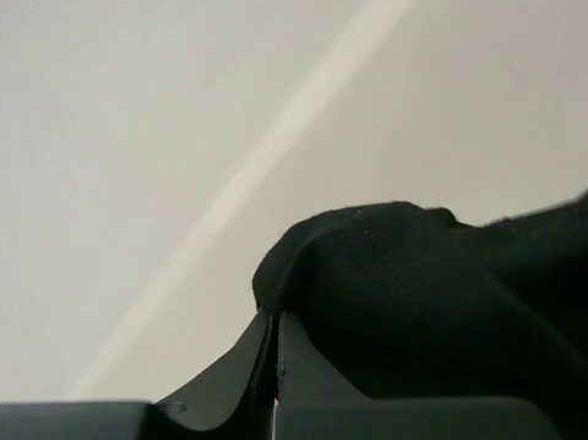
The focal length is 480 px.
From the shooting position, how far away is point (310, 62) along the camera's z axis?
17.29 inches

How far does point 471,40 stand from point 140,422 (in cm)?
42.9

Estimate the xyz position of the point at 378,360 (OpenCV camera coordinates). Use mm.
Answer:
(26, 42, 142)

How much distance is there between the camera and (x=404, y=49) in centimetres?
41.5

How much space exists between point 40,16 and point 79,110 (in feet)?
0.31

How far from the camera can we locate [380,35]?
415mm

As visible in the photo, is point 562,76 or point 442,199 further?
point 442,199

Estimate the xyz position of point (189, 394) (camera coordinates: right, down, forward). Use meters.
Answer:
(-0.018, 0.030, 0.080)

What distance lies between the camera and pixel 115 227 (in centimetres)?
57.6

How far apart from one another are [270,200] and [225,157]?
0.06 metres

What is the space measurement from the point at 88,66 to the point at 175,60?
0.10 meters

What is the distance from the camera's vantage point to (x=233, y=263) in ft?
1.82

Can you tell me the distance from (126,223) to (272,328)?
19.33 inches

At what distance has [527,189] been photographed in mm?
440

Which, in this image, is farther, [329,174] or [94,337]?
[94,337]

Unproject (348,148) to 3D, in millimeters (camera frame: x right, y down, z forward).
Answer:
(52, -68, 464)

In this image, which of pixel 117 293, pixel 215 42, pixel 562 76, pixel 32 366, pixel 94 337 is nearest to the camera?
pixel 562 76

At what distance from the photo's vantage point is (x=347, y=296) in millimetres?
134

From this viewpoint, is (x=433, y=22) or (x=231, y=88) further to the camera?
(x=231, y=88)

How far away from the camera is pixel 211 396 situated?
7.8 cm

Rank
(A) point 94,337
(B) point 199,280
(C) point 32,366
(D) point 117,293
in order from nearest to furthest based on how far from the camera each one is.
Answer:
(B) point 199,280, (D) point 117,293, (A) point 94,337, (C) point 32,366

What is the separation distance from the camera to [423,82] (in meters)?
0.42

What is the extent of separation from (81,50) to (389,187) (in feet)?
1.11
